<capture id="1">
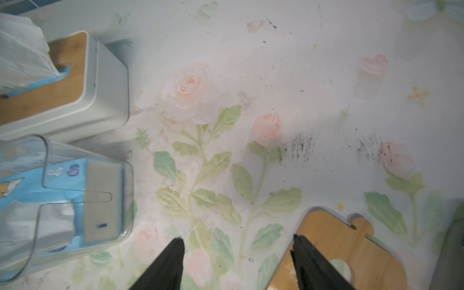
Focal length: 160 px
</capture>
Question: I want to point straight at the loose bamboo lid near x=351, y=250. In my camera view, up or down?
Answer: Down.

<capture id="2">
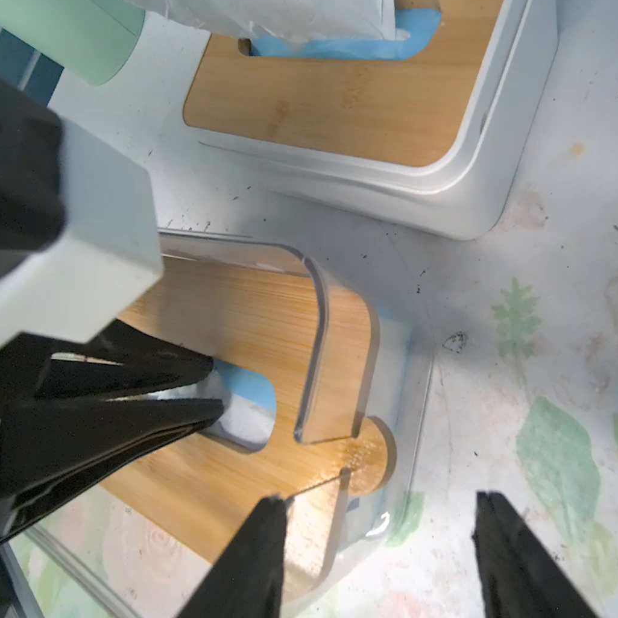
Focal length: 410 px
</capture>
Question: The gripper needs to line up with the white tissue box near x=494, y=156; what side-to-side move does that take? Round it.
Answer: Right 2 inches.

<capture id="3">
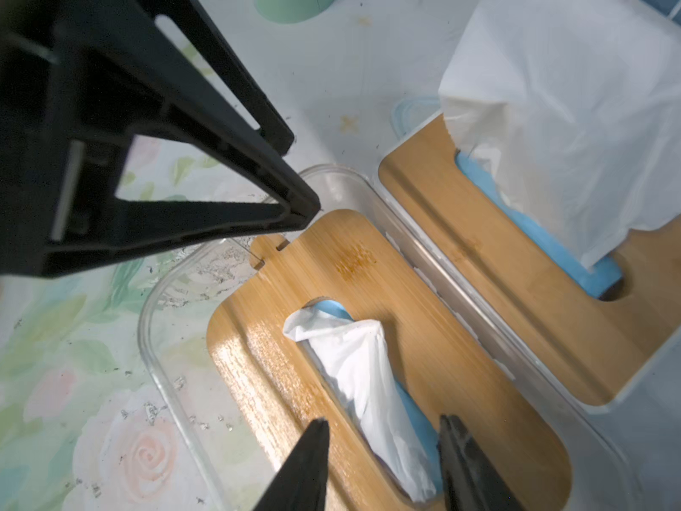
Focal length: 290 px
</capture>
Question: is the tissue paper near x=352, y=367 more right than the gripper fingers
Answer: Nope.

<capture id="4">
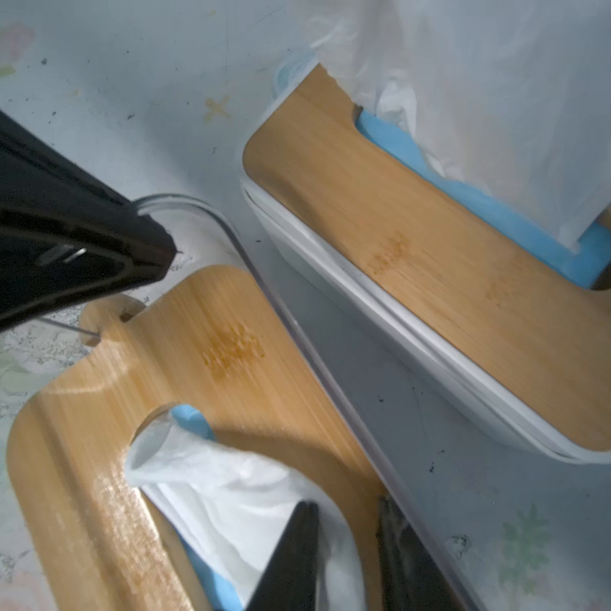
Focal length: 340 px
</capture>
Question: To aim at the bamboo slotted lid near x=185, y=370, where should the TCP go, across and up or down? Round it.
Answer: Left 2 inches, then up 1 inch.

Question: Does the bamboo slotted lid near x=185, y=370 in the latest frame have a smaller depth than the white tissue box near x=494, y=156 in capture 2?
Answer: Yep.

